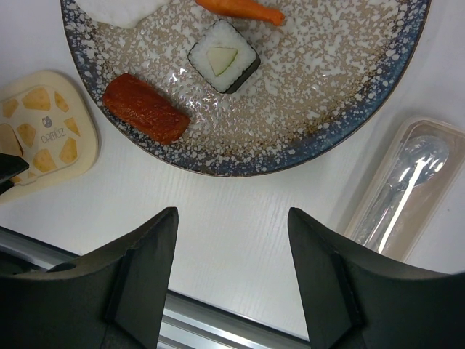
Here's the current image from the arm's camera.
The speckled plate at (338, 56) on the left side of the tool? No.
L/R offset to the sushi roll from the tips (cm)? Left: 0.6 centimetres.
How far is it, along the gripper's heading, from the fingertips to the sushi roll (cm)? 11.8 centimetres.
how far do I still have to push forward to be even with the speckled plate
Use cm. 12.5 centimetres.
